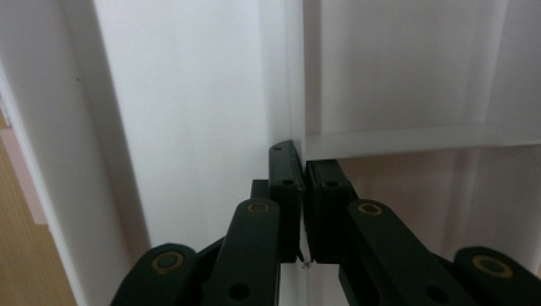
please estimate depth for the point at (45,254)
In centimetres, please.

It's 24.0 centimetres away.

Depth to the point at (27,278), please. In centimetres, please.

The depth is 24.6 centimetres.

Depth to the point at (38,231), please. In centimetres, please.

23.2 centimetres from the camera.

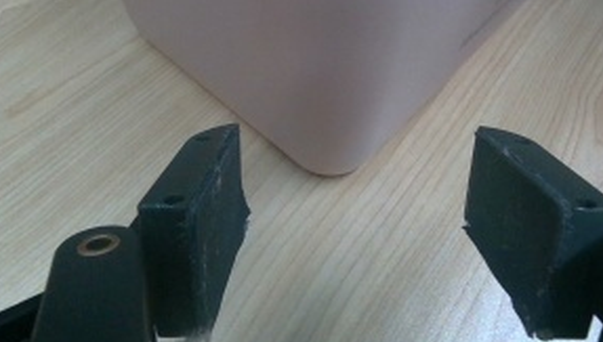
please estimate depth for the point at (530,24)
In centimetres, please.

It's 24.1 centimetres away.

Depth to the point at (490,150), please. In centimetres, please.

The depth is 9.5 centimetres.

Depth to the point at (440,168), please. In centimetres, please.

19.9 centimetres from the camera.

